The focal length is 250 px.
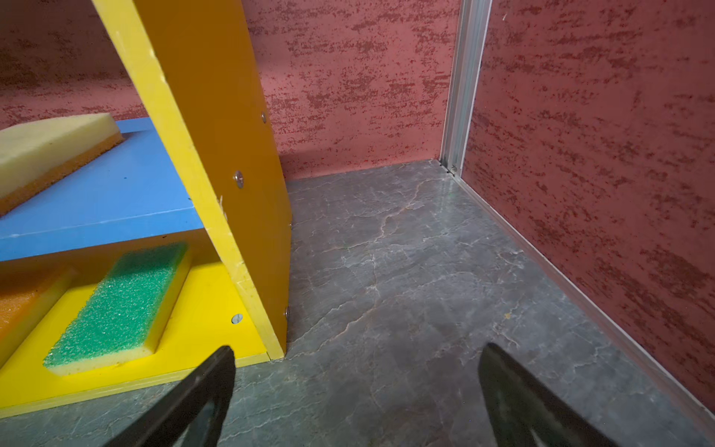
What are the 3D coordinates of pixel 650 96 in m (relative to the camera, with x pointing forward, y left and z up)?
(0.208, -0.246, 0.093)

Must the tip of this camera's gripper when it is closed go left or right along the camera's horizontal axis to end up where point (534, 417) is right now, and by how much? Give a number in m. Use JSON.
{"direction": "right", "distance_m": 0.050}

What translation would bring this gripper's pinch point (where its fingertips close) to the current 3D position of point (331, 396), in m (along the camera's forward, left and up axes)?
(0.091, 0.014, -0.074)

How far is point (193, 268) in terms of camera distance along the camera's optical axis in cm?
27.3

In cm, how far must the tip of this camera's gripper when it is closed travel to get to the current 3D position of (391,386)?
12.0

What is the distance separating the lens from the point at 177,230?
128 millimetres

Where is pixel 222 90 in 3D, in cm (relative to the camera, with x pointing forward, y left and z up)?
(15.1, 7.8, 7.1)

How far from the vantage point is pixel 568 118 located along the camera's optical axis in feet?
0.91

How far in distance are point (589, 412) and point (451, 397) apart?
88 millimetres

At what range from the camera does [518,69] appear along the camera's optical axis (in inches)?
13.08

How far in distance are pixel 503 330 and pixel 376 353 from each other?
110mm

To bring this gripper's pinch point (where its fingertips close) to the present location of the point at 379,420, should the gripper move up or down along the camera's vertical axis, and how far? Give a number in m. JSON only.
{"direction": "down", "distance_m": 0.081}

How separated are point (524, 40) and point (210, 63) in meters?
0.37

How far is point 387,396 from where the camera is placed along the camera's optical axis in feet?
0.60

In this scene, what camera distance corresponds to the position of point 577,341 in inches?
7.94

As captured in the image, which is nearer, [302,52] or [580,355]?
[580,355]

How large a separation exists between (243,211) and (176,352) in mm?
140

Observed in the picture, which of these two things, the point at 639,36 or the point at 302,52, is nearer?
the point at 639,36

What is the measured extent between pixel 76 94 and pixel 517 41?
23.92 inches

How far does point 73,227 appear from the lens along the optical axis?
119mm

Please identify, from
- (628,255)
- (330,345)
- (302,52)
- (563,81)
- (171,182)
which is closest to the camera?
(171,182)

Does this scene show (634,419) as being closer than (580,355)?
Yes

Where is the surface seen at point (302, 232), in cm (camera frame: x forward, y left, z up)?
(33.2, 6.6, -2.0)

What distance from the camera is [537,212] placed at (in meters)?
0.33

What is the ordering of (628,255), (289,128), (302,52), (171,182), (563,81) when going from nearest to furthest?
(171,182), (628,255), (563,81), (302,52), (289,128)

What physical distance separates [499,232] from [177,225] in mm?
319

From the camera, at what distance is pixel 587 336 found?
20.4 centimetres
